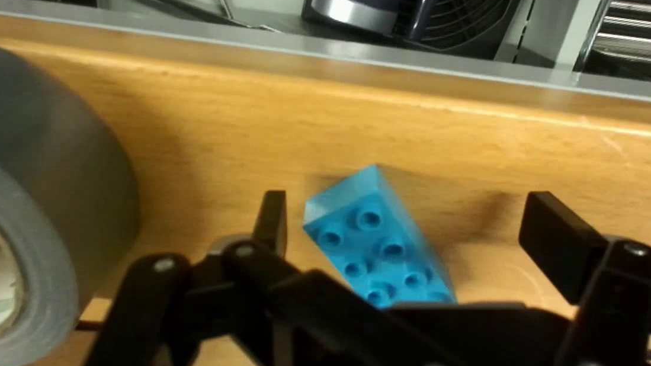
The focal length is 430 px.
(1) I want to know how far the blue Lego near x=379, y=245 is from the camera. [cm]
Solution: Estimated at 15.9 cm.
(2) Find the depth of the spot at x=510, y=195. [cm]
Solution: About 17.0 cm.
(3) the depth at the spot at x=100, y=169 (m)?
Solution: Roughly 0.153 m.
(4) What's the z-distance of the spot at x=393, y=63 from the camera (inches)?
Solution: That's 7.4 in.
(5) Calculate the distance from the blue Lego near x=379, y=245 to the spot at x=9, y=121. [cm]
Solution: It's about 12.4 cm.
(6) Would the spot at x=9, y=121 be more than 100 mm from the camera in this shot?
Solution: Yes.
